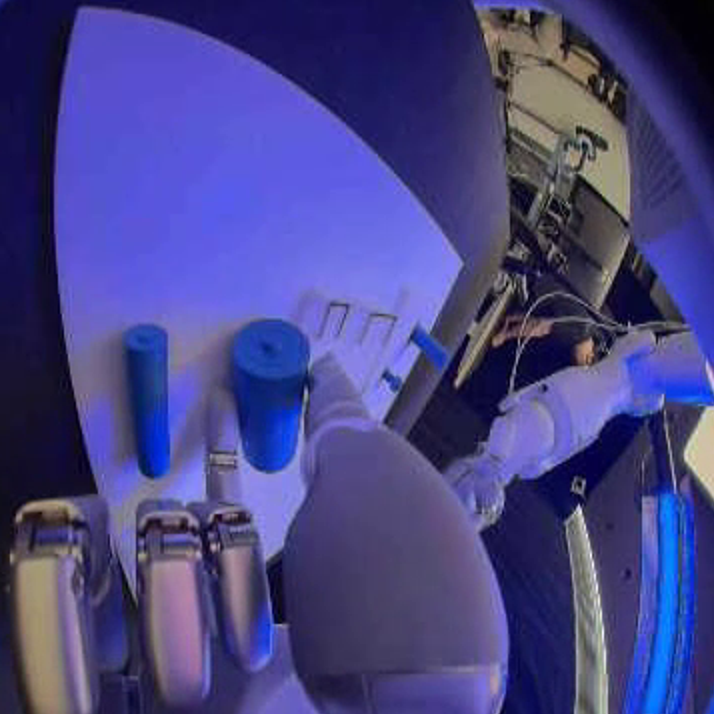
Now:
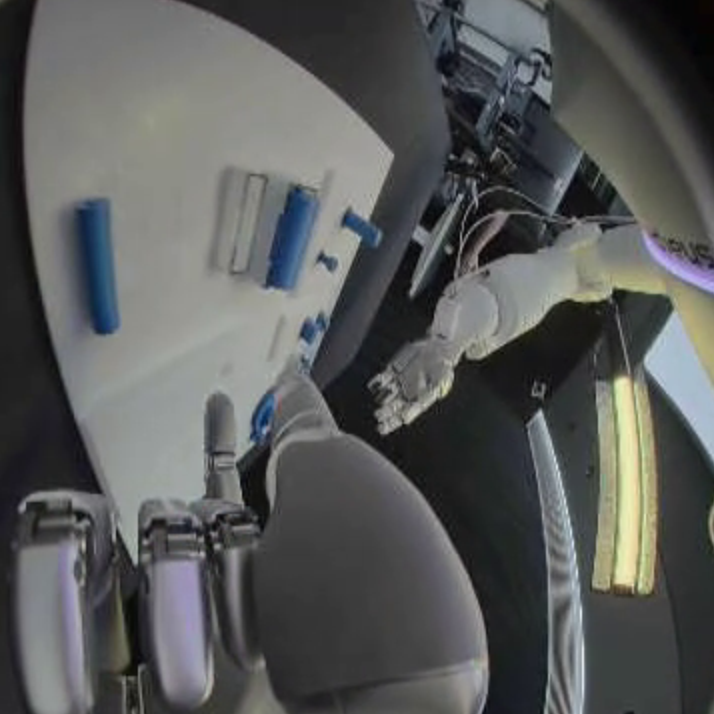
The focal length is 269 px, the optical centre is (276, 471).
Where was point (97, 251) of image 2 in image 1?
[148, 395]
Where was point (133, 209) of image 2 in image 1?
[195, 333]
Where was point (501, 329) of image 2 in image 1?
[556, 448]
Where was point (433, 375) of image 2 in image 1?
[483, 495]
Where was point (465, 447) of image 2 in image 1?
[501, 549]
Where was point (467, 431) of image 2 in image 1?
[504, 532]
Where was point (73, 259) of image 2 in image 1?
[120, 386]
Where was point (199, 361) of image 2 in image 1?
[250, 483]
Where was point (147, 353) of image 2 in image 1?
[197, 479]
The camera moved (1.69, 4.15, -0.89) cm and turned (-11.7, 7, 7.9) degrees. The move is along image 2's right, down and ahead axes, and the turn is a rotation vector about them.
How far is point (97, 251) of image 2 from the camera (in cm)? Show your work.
In image 1: (148, 395)
Lens distortion: too large to triangulate
Depth: about 7.9 cm
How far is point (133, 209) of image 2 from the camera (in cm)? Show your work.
In image 1: (195, 333)
Lens distortion: too large to triangulate
Depth: about 9.2 cm
